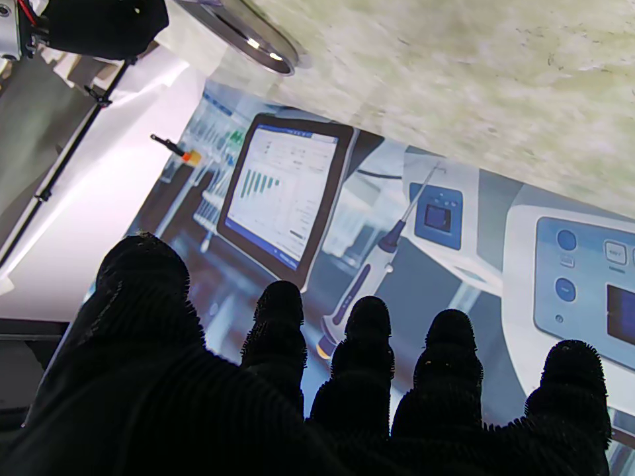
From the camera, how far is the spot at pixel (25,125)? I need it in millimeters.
Close to 1788 mm.
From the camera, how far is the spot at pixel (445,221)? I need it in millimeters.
Close to 588 mm.
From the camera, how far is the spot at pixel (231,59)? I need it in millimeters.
Close to 675 mm.
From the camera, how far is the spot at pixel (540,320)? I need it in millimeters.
Close to 466 mm.
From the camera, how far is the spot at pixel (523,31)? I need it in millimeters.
Close to 219 mm.
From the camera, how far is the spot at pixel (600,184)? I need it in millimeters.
Close to 363 mm.
